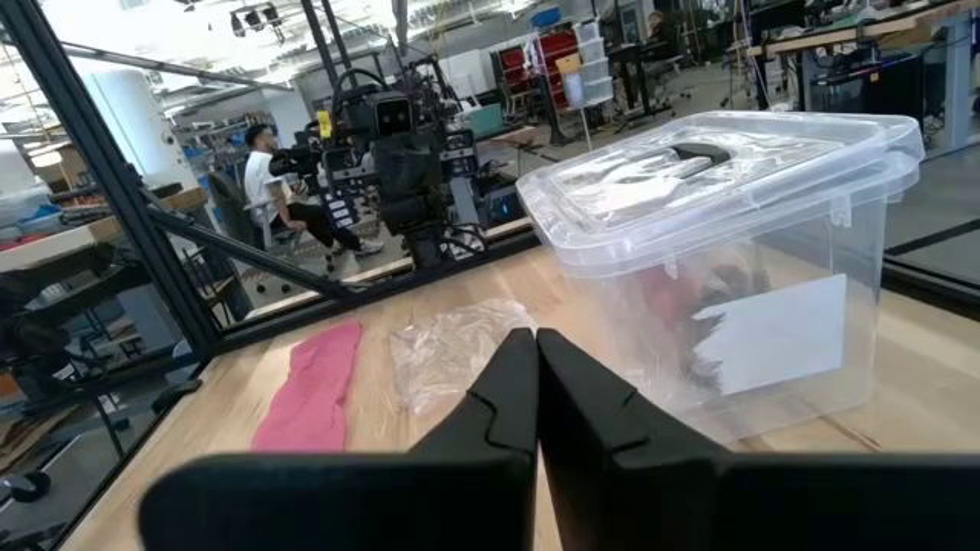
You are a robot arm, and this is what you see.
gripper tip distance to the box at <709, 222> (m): 0.166
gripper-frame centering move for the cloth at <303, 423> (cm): left: 19.1, then down: 25.0
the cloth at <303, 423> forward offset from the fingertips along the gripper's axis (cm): 30.5
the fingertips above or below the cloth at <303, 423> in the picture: above
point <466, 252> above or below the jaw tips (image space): above
